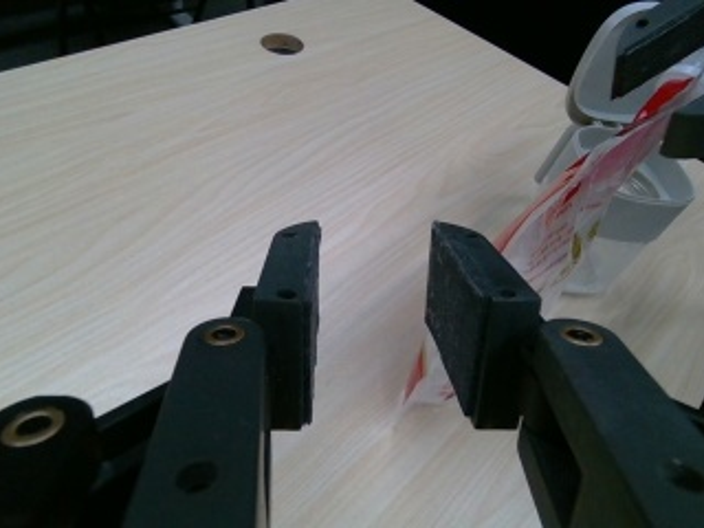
Tell me the distance from the camera to the spot at (399, 498). Give it in centimeters. A rough figure will do.
=> 26 centimetres
Say the depth of the spot at (203, 474). Give it in centimeters. A rough figure will do.
=> 5 centimetres
97 centimetres — is the spot at (656, 254) closer than that to the camera? Write 1 for yes and 0 for no.
=> 1
how far behind the spot at (559, 463), depth-wise, is the spot at (320, 478)? Give it in centimeters. A rough figure will do.
=> 19 centimetres
How far does the camera sit from the spot at (498, 119)? Give it in centimeters. A rough figure will do.
=> 52 centimetres
Depth to the spot at (491, 353), please. Give it in centimeters. A rough figure will do.
=> 8 centimetres
